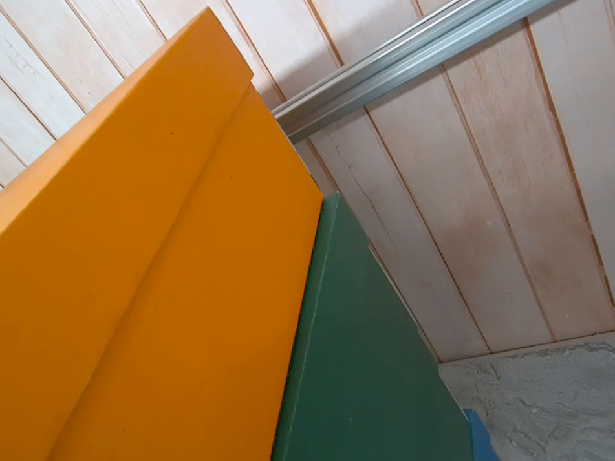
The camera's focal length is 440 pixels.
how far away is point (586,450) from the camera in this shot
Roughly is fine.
About 44 cm.
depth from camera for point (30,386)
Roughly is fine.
About 9 cm from the camera.
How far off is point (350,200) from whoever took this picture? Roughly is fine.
51 cm from the camera.
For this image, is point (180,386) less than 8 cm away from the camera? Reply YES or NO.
NO
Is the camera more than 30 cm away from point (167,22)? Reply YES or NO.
YES
